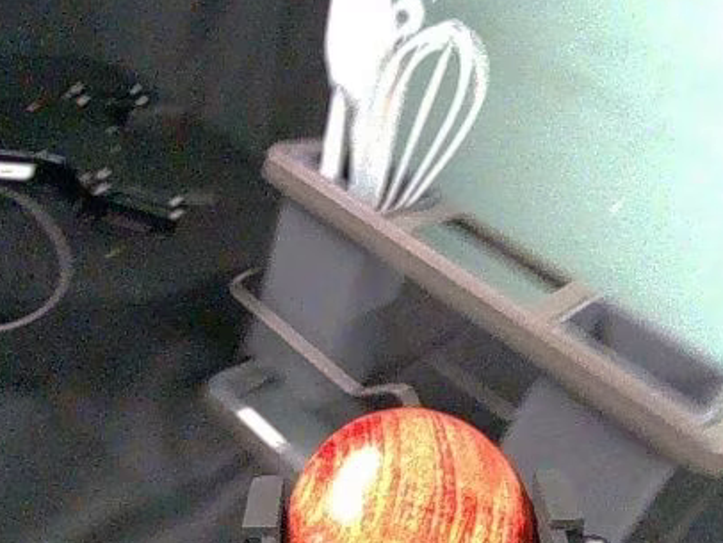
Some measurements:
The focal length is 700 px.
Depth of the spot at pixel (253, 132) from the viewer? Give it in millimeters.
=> 1025 millimeters
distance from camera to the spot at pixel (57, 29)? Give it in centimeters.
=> 79 centimeters
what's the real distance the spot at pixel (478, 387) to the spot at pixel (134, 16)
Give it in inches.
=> 25 inches
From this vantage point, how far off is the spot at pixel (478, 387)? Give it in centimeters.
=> 47 centimeters
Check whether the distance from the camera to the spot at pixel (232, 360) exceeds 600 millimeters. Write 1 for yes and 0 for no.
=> 0
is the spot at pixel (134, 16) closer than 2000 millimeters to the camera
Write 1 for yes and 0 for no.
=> 1
